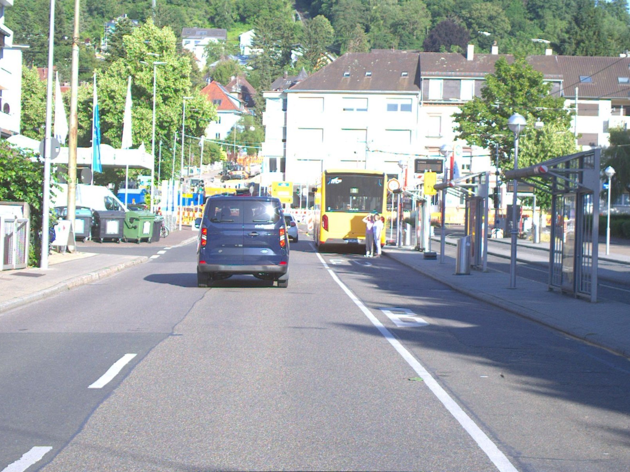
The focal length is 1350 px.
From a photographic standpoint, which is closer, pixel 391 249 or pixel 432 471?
pixel 432 471

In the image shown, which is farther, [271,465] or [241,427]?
[241,427]

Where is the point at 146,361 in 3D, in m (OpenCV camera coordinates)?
(-1.79, 1.33, 14.32)

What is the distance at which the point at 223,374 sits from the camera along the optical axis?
13.3 metres

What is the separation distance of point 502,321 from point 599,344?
11.2ft

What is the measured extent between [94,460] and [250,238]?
19.6m

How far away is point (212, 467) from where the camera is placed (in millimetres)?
8319

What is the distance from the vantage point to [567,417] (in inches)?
422

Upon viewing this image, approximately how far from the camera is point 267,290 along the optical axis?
2793cm

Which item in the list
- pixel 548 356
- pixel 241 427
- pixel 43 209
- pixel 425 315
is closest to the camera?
pixel 241 427

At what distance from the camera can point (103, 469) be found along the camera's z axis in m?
8.24

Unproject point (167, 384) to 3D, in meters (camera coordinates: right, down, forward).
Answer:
(-1.35, 1.35, 12.39)

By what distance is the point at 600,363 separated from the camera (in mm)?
15373

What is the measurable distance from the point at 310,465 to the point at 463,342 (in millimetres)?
8891

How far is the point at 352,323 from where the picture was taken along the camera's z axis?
19.4 m

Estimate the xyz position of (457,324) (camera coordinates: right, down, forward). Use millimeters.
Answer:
(2094, 1291, 19794)

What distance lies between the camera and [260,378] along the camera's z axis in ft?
42.4

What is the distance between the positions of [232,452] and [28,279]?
20071 mm

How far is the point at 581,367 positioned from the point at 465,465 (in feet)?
21.5

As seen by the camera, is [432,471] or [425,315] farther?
[425,315]

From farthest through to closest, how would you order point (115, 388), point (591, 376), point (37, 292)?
1. point (37, 292)
2. point (591, 376)
3. point (115, 388)

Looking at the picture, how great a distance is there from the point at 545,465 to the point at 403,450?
0.94 metres

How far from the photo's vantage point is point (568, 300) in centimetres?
2501
